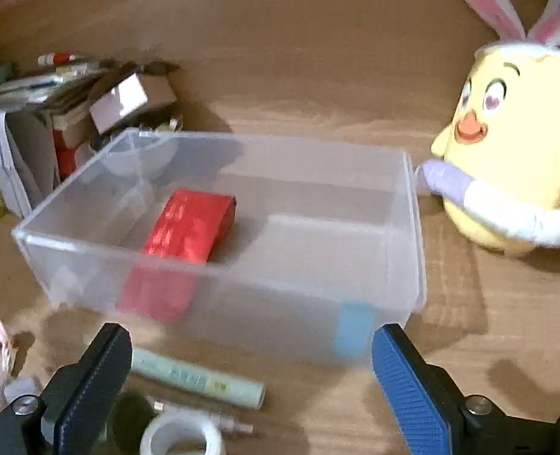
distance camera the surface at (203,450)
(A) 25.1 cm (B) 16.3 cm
(B) 16.3 cm
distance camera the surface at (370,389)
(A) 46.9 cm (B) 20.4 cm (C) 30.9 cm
(B) 20.4 cm
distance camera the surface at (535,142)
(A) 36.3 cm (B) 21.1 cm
(B) 21.1 cm
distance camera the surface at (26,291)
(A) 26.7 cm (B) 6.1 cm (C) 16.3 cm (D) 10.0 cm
(A) 26.7 cm
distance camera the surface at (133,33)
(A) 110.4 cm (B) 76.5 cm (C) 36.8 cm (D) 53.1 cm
(C) 36.8 cm
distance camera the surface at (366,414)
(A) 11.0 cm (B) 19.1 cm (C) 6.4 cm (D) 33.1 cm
(B) 19.1 cm
